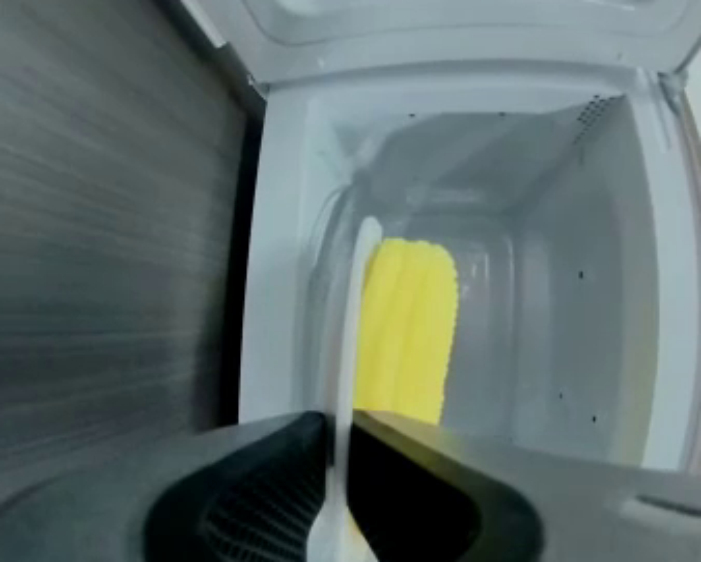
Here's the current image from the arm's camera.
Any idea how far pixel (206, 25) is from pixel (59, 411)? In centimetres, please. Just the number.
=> 16.4
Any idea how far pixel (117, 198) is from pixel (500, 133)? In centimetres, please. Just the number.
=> 24.6
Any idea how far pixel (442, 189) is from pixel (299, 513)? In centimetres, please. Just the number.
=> 33.9
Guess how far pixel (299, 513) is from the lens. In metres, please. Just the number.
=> 0.089
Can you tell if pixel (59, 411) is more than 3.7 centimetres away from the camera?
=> yes
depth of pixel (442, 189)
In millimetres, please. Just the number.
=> 347
